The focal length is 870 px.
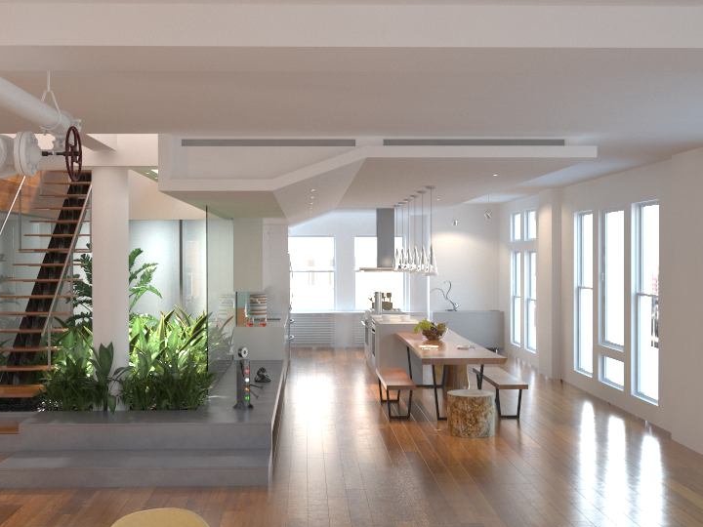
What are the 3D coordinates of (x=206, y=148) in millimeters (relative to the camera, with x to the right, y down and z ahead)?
(-1142, -903, 6791)

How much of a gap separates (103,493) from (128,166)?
2950 millimetres

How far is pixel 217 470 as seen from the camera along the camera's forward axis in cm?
660

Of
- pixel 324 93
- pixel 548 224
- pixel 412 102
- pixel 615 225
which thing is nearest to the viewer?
pixel 324 93

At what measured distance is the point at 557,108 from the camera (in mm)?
5624

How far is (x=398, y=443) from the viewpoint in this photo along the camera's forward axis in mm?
8120

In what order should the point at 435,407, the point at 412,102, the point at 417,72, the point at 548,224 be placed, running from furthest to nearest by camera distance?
1. the point at 548,224
2. the point at 435,407
3. the point at 412,102
4. the point at 417,72

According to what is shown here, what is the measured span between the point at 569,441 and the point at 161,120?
4858mm

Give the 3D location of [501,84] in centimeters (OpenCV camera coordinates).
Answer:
(83, -99, 481)

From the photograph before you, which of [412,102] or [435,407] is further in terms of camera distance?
[435,407]

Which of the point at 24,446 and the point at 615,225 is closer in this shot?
the point at 24,446

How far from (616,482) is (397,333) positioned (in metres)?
5.27

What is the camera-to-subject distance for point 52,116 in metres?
3.98

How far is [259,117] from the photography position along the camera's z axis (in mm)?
5891

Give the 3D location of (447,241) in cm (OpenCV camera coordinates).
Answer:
(179, -41, 1622)

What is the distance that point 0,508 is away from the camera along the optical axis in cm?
598

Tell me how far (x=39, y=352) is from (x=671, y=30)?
23.0 feet

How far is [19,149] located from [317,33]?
5.06 feet

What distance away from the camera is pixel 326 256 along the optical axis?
55.1 feet

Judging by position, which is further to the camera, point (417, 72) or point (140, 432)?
point (140, 432)

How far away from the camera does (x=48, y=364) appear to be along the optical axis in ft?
26.7

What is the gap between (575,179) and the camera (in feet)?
35.6

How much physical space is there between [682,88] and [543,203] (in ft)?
25.9
